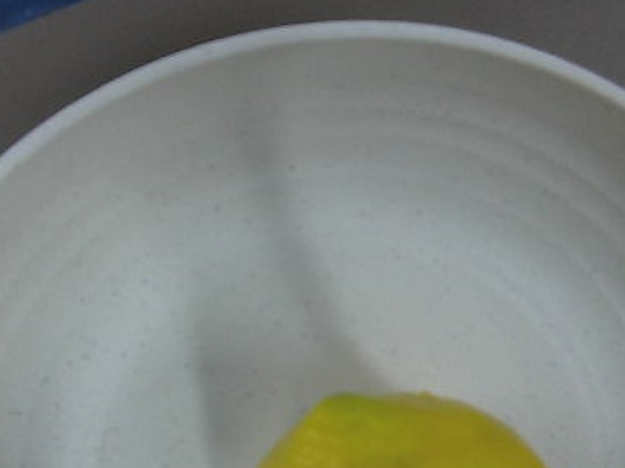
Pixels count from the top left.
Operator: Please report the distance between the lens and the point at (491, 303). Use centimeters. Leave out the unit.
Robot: 16.8
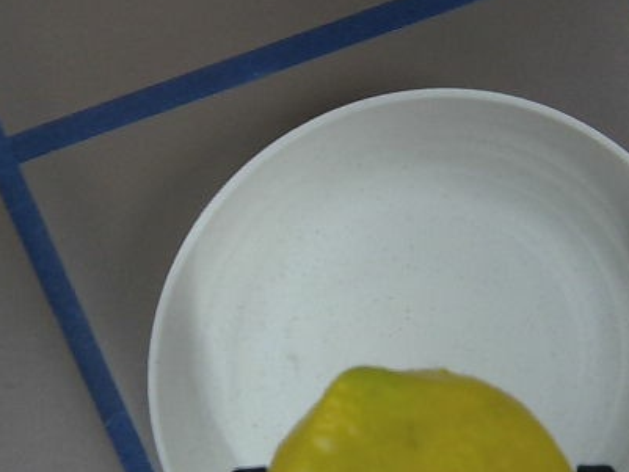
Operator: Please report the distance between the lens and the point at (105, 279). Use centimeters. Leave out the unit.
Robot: 26.5
